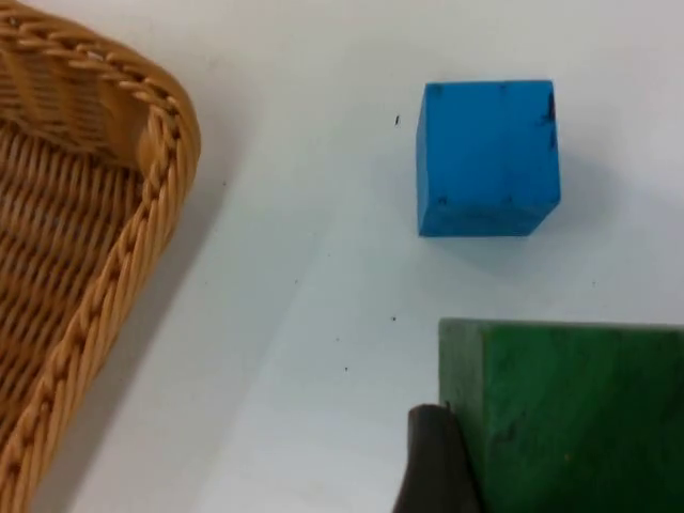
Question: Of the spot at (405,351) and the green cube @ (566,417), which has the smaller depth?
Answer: green cube @ (566,417)

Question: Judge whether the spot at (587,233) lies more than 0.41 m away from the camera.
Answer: no

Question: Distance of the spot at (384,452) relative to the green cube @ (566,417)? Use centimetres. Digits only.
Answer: 19.2

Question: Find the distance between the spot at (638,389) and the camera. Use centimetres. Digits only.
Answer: 9.0

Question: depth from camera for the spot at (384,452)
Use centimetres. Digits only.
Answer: 27.3

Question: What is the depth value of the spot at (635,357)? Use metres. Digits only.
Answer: 0.090

